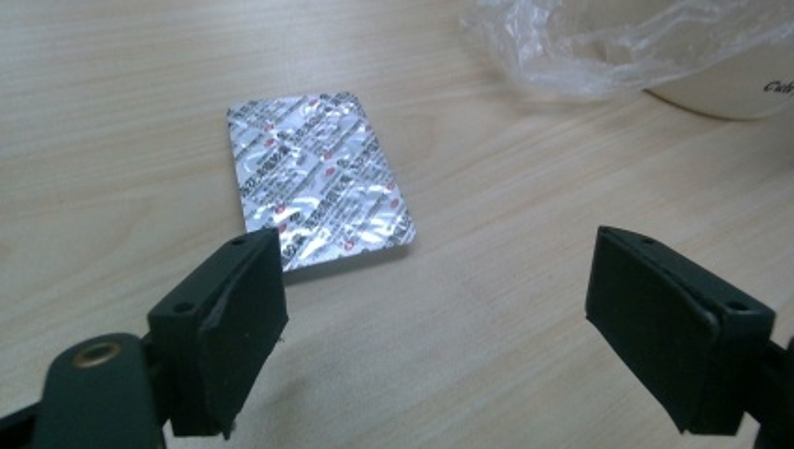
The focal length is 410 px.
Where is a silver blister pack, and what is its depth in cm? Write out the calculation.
Location: (315, 178)
Edge pixels: (240, 192), (384, 160)
Size in pixels = sqrt((384 - 240)^2 + (192 - 160)^2) = 148 px
True size ≈ 5.7 cm
Depth = focal length * true size / size in pixels = 410 * 5.7 / 148 = 15.8 cm
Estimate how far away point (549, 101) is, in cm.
21.8
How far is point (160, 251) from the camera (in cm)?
13.9
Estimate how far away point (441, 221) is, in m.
0.163
